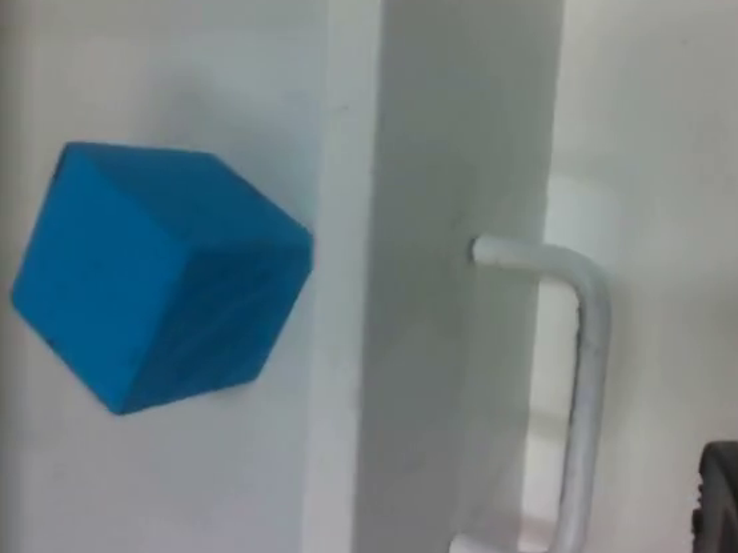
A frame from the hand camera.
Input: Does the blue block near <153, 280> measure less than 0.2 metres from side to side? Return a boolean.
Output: True
